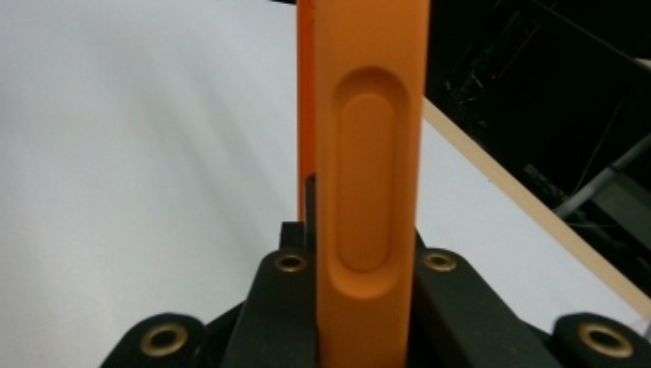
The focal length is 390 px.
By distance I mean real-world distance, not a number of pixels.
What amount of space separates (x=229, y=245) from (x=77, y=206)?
0.091 meters

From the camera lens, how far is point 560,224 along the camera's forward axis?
1.563ft

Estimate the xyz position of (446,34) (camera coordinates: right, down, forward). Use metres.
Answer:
(0.478, -0.593, 1.544)

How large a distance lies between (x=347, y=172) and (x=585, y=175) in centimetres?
192.5

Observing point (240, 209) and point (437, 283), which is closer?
point (437, 283)

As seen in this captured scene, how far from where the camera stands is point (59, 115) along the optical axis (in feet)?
0.858

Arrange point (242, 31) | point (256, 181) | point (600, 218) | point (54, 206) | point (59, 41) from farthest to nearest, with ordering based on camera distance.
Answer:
point (600, 218), point (242, 31), point (59, 41), point (256, 181), point (54, 206)

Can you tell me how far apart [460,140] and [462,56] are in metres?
1.248

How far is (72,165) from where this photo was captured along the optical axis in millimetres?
237

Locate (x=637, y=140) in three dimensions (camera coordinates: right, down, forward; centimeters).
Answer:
(117.1, -16.5, 149.1)

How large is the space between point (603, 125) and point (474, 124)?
0.571 m

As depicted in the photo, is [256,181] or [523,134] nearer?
[256,181]

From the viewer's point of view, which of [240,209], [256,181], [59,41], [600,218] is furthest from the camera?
[600,218]

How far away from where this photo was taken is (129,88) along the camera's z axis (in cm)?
31.0

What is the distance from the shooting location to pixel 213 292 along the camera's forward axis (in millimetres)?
216

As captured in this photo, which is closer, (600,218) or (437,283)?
(437,283)

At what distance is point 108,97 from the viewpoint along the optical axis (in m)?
0.293

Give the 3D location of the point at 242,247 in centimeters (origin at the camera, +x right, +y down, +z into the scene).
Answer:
(-5.3, 4.0, 24.5)

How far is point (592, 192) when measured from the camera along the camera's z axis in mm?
1479

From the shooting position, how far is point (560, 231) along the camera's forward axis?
1.522 ft

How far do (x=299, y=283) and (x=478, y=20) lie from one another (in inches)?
64.89

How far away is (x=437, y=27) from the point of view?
5.078 ft

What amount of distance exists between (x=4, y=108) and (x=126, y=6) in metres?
0.208
